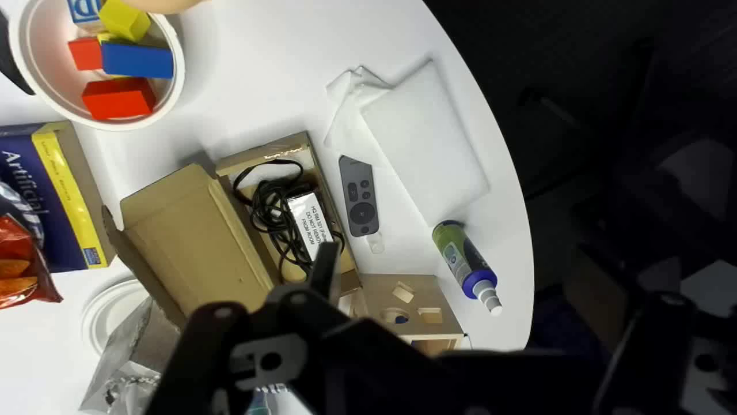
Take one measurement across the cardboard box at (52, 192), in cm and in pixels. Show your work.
True size ≈ 18.7 cm
Opposite edges: (25, 125), (83, 268)
Size in the image = √((83 - 25)² + (268 - 125)²) = 154 px
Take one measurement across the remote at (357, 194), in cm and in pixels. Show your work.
True size ≈ 4.5 cm
Opposite edges: (344, 197), (374, 192)
Size in the image = √((374 - 344)² + (197 - 192)²) = 30 px
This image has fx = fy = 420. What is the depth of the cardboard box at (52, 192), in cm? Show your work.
Distance = focal length × true size / size in the image = 420 × 18.7 / 154 = 51.0 cm
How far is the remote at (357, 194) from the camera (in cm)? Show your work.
Distance = focal length × true size / size in the image = 420 × 4.5 / 30 = 63.0 cm
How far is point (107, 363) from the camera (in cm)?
58.7
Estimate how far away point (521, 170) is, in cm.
155.5
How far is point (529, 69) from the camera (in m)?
1.371
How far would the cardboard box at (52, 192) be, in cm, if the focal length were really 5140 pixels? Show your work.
Distance = focal length × true size / size in the image = 5140 × 18.7 / 154 = 624.1 cm
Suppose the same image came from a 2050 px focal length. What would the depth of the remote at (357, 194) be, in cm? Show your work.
Distance = focal length × true size / size in the image = 2050 × 4.5 / 30 = 307.5 cm
